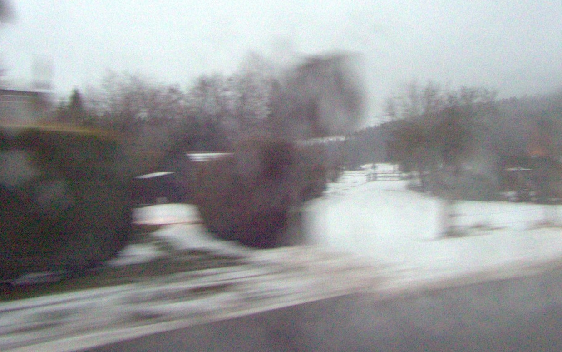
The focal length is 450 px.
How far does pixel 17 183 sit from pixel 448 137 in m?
40.9

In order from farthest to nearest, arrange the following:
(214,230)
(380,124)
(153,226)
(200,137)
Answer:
1. (380,124)
2. (200,137)
3. (153,226)
4. (214,230)

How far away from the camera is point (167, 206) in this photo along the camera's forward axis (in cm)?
2180

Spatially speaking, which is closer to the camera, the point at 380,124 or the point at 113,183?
the point at 113,183

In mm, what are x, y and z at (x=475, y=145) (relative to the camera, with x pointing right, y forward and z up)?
(15916, 37487, 2437)

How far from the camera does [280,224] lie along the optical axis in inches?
317

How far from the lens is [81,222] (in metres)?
6.04

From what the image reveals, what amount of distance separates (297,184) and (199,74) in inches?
2221

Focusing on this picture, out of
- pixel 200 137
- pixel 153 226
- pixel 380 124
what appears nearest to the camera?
pixel 153 226

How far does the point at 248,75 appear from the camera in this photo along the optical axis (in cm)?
3894

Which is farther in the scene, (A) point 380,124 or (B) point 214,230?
(A) point 380,124

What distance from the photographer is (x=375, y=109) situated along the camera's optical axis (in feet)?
140

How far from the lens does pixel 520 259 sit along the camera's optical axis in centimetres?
709

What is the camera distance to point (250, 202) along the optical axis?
8.34 metres

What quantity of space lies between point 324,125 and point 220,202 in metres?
5.09

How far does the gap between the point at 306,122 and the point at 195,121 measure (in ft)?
85.8

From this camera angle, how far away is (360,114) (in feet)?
22.7

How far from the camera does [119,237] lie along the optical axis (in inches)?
288

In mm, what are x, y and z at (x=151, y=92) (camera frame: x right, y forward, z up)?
(-8689, 29528, 5392)

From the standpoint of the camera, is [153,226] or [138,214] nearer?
[138,214]

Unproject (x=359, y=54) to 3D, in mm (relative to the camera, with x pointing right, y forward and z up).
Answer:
(1195, 6880, 1787)

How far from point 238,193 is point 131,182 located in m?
2.37

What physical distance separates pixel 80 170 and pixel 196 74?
58797 mm
